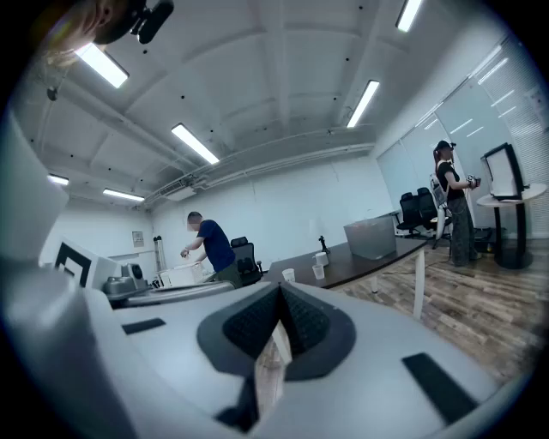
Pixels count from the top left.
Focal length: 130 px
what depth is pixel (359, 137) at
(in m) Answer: In camera coordinates, pixel (359, 137) has a depth of 3.26 meters.
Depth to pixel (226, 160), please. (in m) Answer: The distance between the lens and pixel (226, 160) is 3.22 meters.
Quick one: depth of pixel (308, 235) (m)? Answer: The picture puts pixel (308, 235) at a depth of 3.41 meters.
